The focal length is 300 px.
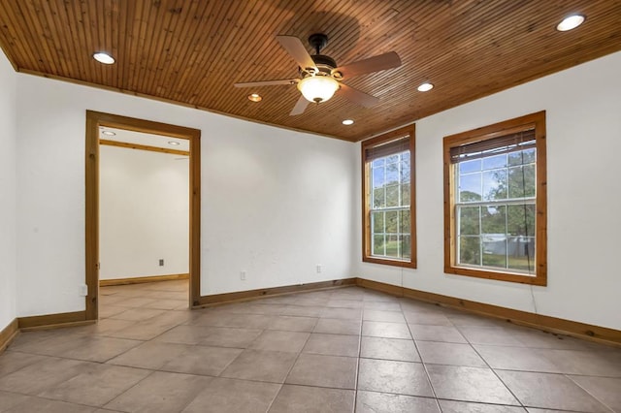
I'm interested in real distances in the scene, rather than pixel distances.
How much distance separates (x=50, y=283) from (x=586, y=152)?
5819 millimetres

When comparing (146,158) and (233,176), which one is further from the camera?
(146,158)

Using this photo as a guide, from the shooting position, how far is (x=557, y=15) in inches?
92.8

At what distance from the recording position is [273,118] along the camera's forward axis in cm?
471

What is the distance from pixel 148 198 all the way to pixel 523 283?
6.41 meters

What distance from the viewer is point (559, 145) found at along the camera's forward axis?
3.23 metres

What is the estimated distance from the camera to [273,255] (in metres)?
4.86

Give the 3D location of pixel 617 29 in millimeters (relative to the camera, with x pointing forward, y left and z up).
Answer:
(2557, -2601, 1500)

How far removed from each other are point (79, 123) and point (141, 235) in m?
3.02

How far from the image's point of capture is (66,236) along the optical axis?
3416mm

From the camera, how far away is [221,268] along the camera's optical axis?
4375 millimetres

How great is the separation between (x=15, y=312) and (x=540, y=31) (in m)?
5.62

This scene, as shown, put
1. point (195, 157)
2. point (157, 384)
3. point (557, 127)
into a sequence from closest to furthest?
point (157, 384)
point (557, 127)
point (195, 157)

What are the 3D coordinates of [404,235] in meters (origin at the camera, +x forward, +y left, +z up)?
(4.99, -1.55, -0.47)

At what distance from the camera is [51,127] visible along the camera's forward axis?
3381mm

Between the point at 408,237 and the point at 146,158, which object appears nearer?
the point at 408,237

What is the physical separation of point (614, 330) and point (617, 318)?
0.37 feet

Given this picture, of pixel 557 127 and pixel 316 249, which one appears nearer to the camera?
pixel 557 127

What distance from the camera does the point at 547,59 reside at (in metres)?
3.02

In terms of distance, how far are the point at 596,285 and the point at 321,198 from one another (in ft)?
12.2

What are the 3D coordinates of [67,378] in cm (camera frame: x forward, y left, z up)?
(224, 180, -128)

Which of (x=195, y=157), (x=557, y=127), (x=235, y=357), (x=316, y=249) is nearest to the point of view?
(x=235, y=357)

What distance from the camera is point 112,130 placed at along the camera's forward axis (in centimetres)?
517
